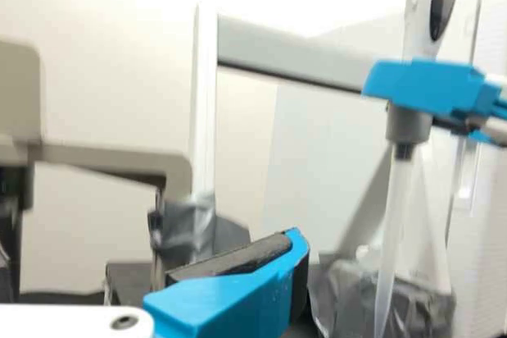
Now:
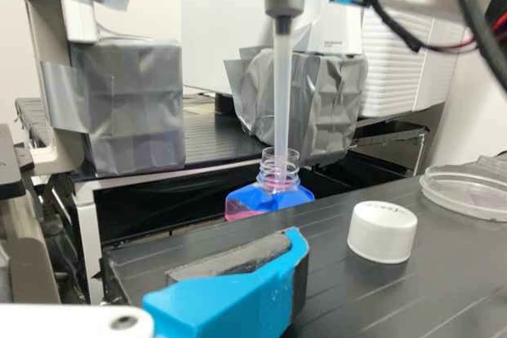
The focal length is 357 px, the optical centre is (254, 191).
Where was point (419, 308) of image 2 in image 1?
out of view
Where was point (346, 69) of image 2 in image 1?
[434, 306]
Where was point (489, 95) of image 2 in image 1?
out of view
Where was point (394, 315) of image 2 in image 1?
out of view
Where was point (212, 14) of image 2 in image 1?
[293, 210]
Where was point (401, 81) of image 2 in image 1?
[491, 308]
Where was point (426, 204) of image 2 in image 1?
out of view
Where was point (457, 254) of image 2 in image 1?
out of view
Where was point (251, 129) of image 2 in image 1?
out of view
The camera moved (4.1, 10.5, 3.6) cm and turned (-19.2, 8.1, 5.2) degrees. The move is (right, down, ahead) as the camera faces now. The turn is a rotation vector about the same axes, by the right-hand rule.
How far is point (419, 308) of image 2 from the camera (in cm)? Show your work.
Same point in image 1: out of view, so can't triangulate
Depth by eye ≈ 18.1 cm
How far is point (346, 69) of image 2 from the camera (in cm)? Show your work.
Same point in image 1: (434, 306)
Lens distortion: small
Without the rotation = (434, 306) rotated by (19.2, -8.1, -5.2) degrees = (372, 167)
Parallax in y = 167 − 69 = 98 px
Pixels from centre = 167 − 191 = -24 px
Depth = (focal length × move down − pixels from centre × move ahead) ÷ parallax = (357 × 10.5 − (-24) × 3.6) ÷ 98 = (3748.5 − (-86.4)) ÷ 98 = 3834.9 ÷ 98 = 39.1 cm
